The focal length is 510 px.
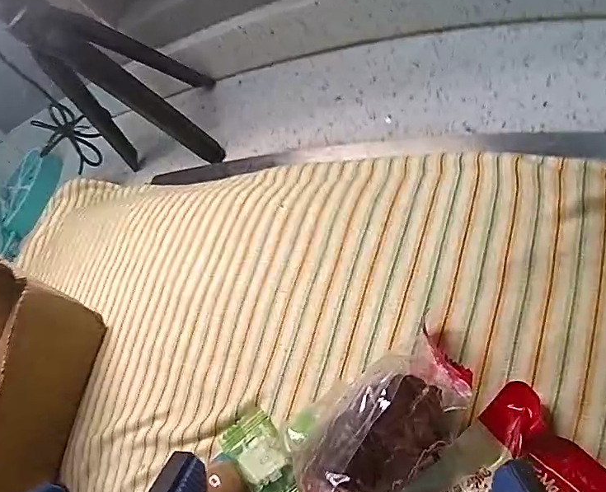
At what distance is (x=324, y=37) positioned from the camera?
346mm

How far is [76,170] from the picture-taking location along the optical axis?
0.523 meters

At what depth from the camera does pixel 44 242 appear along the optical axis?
1.349ft

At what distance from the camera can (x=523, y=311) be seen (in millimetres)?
168

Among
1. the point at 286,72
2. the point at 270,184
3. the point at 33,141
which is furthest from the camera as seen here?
the point at 33,141

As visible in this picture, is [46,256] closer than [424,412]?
No

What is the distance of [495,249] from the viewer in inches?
7.31

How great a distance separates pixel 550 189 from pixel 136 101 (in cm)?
26.6

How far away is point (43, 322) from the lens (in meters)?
0.260

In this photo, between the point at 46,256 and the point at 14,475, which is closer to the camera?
the point at 14,475

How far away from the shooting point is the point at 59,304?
0.269m

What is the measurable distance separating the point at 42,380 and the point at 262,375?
14.2 cm

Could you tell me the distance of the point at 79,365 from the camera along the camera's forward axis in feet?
0.928

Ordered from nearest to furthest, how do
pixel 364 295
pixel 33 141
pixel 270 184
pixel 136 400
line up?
pixel 364 295 < pixel 136 400 < pixel 270 184 < pixel 33 141

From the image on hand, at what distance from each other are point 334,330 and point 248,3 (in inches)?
10.34

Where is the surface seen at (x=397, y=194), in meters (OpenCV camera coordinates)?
(0.042, -0.024, 0.226)

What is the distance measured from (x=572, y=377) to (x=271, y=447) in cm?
11.8

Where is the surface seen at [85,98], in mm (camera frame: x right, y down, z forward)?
(-167, -118, 356)

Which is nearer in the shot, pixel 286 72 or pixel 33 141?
pixel 286 72

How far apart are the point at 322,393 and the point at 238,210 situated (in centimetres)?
12.4

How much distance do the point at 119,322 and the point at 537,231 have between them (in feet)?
0.776

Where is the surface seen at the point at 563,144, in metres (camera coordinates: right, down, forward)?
(0.124, -0.053, 0.220)

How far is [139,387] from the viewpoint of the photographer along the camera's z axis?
25.8 cm
